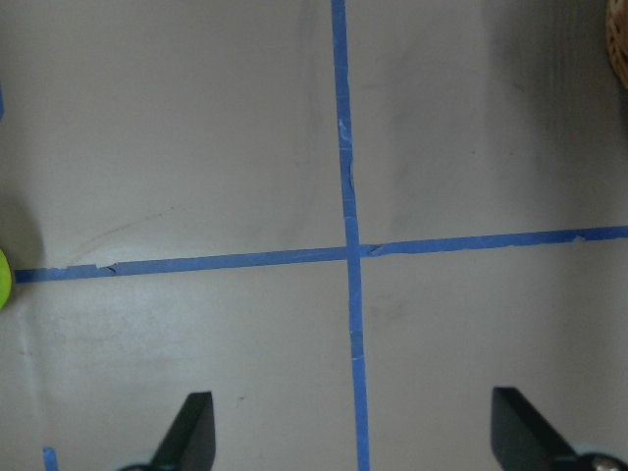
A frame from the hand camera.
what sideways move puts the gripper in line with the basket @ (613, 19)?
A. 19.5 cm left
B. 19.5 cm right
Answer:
B
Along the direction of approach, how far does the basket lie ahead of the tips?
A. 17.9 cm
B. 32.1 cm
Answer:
A
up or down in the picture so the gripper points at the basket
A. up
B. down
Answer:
A
